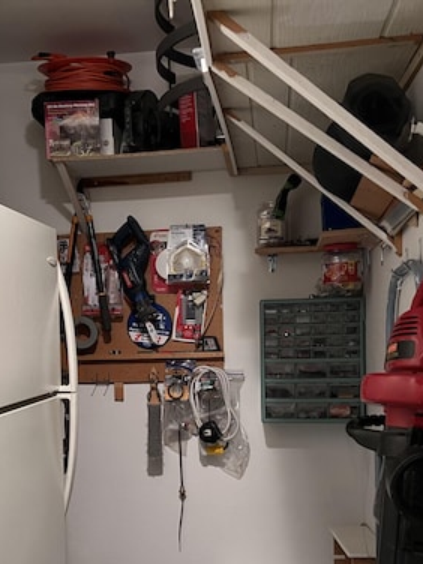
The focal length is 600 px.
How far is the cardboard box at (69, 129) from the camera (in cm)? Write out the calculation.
Opposite edges: (72, 101), (72, 156)
Actual size ≈ 21.2 cm
Apparent size = 156 - 101 = 55 px
Distance = focal length * actual size / apparent size = 600 * 21.2 / 55 = 231.3 cm
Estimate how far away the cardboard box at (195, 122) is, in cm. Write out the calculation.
Opposite edges: (198, 90), (198, 147)
Actual size ≈ 21.6 cm
Apparent size = 147 - 90 = 57 px
Distance = focal length * actual size / apparent size = 600 * 21.6 / 57 = 227.4 cm
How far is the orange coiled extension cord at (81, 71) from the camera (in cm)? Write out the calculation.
Opposite edges: (37, 69), (131, 69)
Actual size ≈ 35.8 cm
Apparent size = 131 - 37 = 94 px
Distance = focal length * actual size / apparent size = 600 * 35.8 / 94 = 228.5 cm
